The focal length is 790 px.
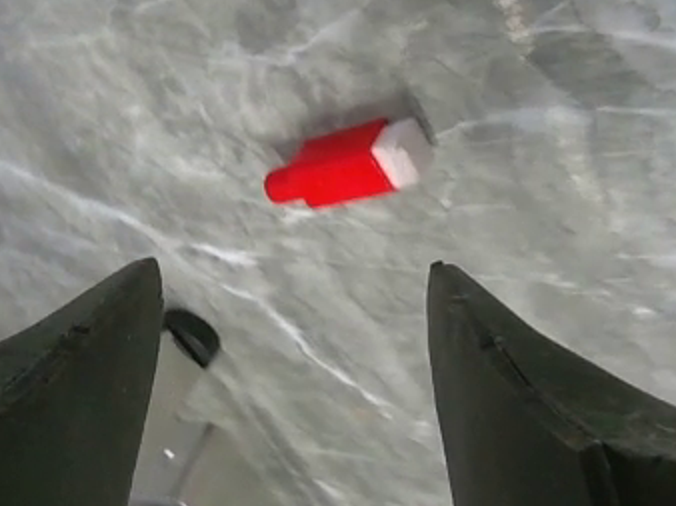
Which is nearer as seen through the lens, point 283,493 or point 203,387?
point 203,387

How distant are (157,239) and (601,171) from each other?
0.13 meters

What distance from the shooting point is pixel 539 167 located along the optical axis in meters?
0.16

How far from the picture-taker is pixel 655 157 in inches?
5.90

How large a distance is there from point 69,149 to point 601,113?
14.7 centimetres

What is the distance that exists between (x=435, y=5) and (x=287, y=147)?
0.06 meters

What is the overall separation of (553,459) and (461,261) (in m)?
0.12

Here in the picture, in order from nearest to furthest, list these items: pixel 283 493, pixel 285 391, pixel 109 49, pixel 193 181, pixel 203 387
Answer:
pixel 109 49 < pixel 193 181 < pixel 285 391 < pixel 203 387 < pixel 283 493

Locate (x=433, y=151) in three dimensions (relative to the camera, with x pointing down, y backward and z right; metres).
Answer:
(-0.022, -0.170, 0.021)

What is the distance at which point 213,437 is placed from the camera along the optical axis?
26.8cm

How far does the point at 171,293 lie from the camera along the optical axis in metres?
0.25

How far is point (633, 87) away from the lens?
0.465 feet

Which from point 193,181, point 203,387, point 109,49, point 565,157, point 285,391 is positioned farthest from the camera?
point 203,387

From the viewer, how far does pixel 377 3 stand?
15.0 centimetres

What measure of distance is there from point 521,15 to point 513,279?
0.07 metres

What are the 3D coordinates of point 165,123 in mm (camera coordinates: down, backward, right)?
(-33, -198, -44)

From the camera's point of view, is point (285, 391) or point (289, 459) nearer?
point (285, 391)

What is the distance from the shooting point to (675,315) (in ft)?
0.58

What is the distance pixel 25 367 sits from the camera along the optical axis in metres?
0.09

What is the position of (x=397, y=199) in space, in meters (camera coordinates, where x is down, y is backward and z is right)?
(-0.013, -0.184, 0.014)

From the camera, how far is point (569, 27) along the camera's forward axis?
0.453ft

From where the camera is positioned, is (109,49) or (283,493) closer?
(109,49)

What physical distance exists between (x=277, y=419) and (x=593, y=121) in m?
0.17
